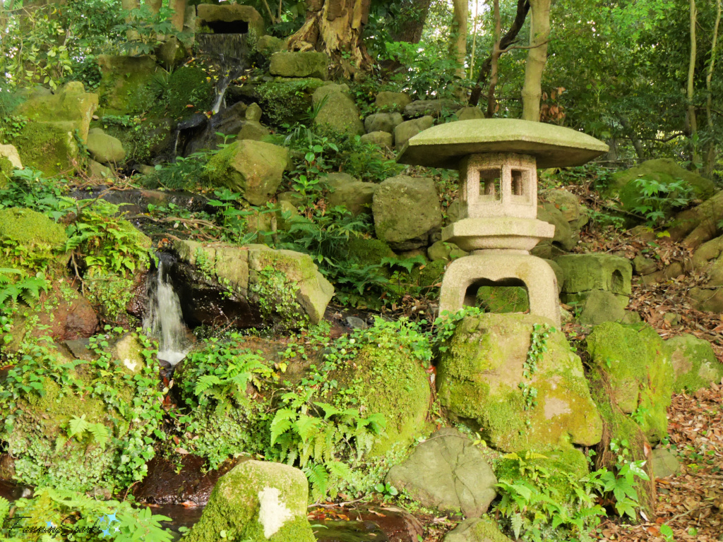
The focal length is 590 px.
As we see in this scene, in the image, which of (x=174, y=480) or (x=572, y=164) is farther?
(x=572, y=164)

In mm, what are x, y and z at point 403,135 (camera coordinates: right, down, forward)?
(900, -2895, 12547)

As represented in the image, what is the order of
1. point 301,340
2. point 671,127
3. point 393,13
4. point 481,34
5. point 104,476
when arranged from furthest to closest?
1. point 481,34
2. point 393,13
3. point 671,127
4. point 301,340
5. point 104,476

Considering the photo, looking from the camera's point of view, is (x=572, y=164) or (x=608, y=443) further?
(x=572, y=164)

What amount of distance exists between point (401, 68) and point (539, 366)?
11676 millimetres

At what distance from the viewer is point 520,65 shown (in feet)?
50.2

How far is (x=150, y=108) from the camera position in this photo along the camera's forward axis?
14672 mm

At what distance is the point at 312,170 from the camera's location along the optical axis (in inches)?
412

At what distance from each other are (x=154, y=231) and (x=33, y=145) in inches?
156

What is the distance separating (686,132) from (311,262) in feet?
32.8

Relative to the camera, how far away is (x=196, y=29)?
16.8 meters

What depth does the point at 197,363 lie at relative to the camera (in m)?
5.90

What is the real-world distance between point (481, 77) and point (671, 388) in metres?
8.18

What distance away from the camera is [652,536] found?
5.32 m

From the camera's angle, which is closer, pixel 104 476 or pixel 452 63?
pixel 104 476

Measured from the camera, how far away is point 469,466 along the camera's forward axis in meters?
5.52

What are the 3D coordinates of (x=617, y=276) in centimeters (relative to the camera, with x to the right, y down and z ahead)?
(414, 9, 948)

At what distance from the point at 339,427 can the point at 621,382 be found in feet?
10.3

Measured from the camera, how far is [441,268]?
960 cm

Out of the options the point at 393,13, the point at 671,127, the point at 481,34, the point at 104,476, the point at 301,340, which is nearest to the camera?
the point at 104,476

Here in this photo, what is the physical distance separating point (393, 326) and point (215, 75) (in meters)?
11.4

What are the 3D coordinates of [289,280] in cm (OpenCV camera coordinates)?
(-89, 12, 723)

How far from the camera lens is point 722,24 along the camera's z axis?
477 inches
